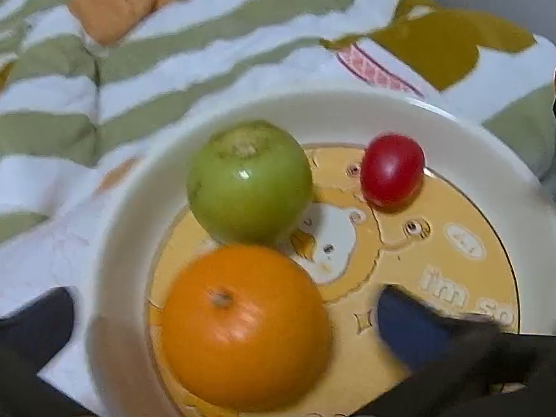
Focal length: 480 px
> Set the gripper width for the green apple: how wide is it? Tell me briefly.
Just about 5.1 cm.
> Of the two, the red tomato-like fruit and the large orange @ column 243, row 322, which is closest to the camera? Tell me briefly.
The large orange is closer to the camera.
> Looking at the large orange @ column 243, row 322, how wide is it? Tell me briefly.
Close to 5.8 cm.
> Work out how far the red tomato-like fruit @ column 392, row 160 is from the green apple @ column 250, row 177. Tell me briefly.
Close to 7.0 cm.
